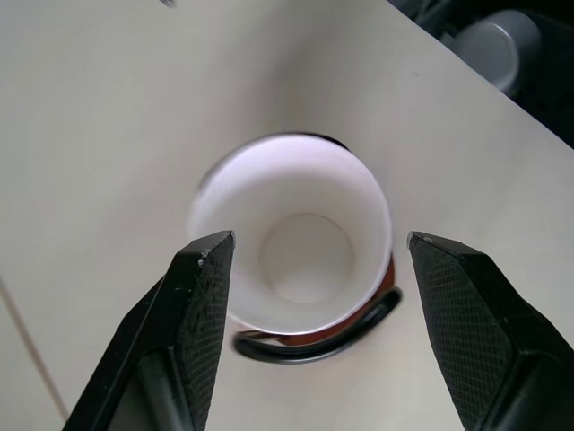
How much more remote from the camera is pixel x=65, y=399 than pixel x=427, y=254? about 5.6 inches
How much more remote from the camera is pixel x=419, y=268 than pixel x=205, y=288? about 1.1 inches
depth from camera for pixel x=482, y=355 about 2.6 inches
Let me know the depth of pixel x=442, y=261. about 3.2 inches
